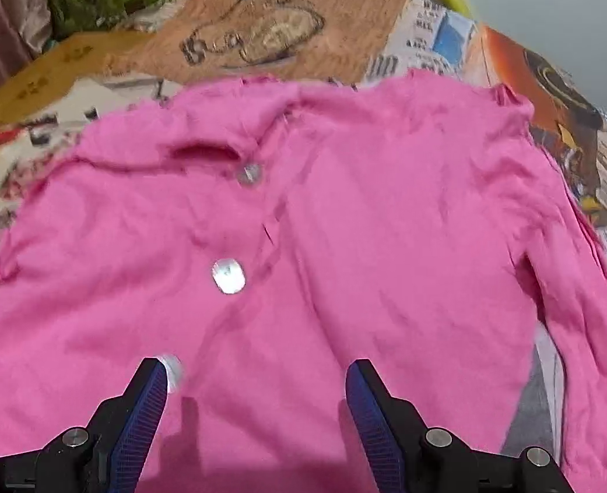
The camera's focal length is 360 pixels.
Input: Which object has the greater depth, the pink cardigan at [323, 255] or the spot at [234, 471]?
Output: pink cardigan at [323, 255]
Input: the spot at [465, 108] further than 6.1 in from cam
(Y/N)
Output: Y
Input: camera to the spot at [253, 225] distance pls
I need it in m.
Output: 0.179
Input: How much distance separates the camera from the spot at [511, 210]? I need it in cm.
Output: 19.7
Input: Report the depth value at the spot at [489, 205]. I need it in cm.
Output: 19.5
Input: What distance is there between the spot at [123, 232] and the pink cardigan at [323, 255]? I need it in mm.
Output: 111
